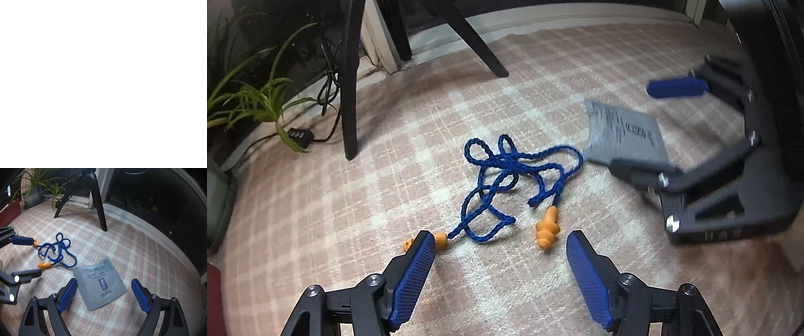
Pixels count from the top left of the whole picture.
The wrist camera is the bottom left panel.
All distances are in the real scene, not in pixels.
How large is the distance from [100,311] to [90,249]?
0.382 feet

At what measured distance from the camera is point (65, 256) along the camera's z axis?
13.8 centimetres

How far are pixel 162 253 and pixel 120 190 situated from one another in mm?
277

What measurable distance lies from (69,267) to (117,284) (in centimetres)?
8.6

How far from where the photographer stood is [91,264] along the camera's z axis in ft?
0.43

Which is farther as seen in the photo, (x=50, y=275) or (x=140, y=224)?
(x=140, y=224)

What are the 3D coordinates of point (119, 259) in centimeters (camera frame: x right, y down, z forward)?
(3.4, 0.3, 16.4)

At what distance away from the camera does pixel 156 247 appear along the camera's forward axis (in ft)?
0.74

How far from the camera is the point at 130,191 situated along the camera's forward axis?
208 millimetres

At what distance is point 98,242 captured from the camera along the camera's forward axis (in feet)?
0.58

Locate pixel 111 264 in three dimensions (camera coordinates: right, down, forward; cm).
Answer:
(1.5, 1.4, 14.4)

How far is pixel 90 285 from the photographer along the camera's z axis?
0.11 metres

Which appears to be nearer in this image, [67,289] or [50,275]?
[67,289]

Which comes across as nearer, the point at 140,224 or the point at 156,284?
the point at 156,284

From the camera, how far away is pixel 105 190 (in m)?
0.23

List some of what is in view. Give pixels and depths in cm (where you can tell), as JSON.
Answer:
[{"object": "flat grey printed sachet", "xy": [99, 283], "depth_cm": 11.8}, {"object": "potted green plant", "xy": [32, 194]}]

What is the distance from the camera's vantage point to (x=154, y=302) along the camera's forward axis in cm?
5.8

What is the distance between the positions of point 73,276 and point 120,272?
0.09m
